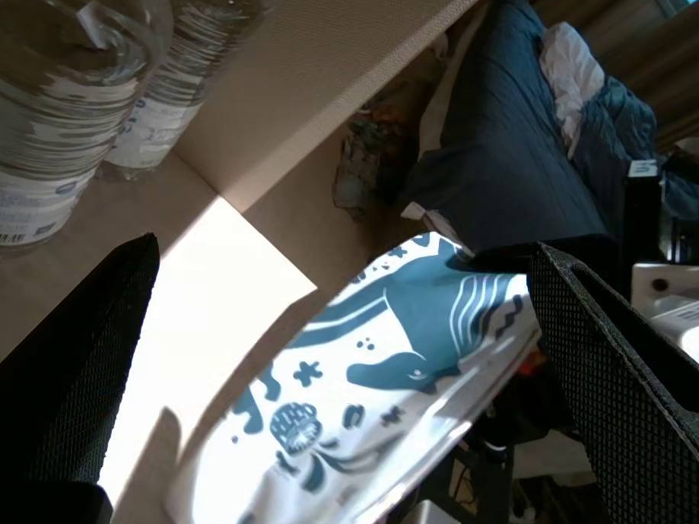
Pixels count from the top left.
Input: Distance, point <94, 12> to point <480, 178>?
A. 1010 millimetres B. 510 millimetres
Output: A. 1010 millimetres
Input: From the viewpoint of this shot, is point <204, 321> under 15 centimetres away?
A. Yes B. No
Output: B. No
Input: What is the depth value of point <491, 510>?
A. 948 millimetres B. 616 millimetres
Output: B. 616 millimetres
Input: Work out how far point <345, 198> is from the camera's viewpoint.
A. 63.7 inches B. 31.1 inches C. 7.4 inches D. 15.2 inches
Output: A. 63.7 inches
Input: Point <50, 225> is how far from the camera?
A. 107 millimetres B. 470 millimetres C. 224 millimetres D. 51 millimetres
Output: C. 224 millimetres
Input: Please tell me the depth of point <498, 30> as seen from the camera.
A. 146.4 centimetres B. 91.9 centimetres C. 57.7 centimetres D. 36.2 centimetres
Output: A. 146.4 centimetres
